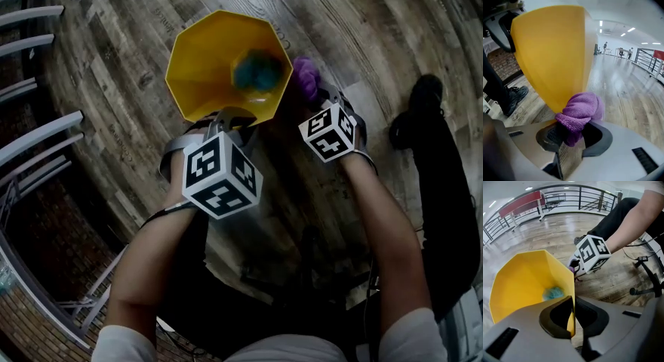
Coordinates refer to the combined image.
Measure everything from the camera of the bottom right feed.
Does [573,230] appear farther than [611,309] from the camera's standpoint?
Yes

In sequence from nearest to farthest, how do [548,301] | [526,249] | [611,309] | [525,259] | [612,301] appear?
[611,309]
[548,301]
[525,259]
[612,301]
[526,249]

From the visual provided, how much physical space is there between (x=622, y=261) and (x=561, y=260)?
0.604 meters

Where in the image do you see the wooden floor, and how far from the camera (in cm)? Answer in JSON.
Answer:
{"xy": [616, 281], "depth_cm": 38.8}

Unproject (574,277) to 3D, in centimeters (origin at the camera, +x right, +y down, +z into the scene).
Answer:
(0.6, 2.5, 24.3)

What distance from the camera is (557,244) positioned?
0.553 metres

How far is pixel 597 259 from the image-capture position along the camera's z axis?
120mm

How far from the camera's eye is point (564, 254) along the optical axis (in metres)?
0.489

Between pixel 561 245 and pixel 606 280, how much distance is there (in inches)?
21.19

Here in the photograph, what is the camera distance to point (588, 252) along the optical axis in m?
0.138

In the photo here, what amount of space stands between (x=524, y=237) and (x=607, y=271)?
124.1 cm

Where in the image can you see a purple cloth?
(571,269)

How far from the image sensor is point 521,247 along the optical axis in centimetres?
54.1

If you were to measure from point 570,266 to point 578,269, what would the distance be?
0.167 feet

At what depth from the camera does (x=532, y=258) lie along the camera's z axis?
13.5 centimetres

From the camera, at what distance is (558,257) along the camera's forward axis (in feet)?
1.541

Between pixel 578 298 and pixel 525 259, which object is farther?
pixel 525 259

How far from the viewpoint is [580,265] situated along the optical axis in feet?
0.706

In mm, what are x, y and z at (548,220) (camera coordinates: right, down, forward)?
(-590, -1223, 988)

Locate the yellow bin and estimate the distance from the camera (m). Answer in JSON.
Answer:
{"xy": [523, 282], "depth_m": 0.153}
